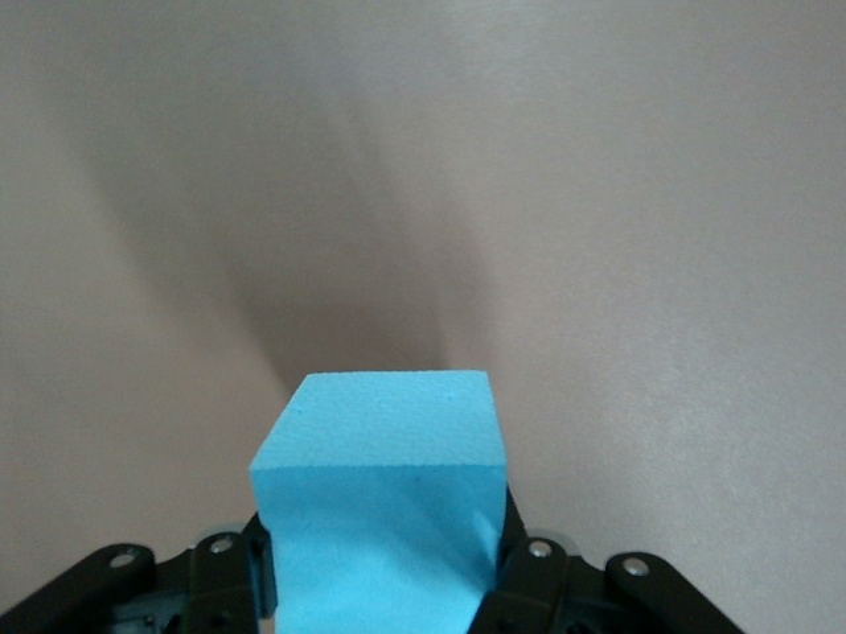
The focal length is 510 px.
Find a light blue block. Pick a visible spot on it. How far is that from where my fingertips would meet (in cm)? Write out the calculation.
Where the fingertips would meet: at (395, 516), depth ~ 16.4 cm
Light blue block: at (377, 472), depth ~ 11.5 cm
Ahead = object depth - fingertip depth = 11.5 - 16.4 = -4.9 cm
Right of the fingertips ~ -0.1 cm
Down from the fingertips ~ -2.9 cm
Distance = sqrt(ahead**2 + right**2 + down**2) = sqrt((-4.9)**2 + (-0.1)**2 + (-2.9)**2) = 5.7 cm
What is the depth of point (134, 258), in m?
0.22
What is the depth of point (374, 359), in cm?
21.3
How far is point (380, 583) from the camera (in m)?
0.12
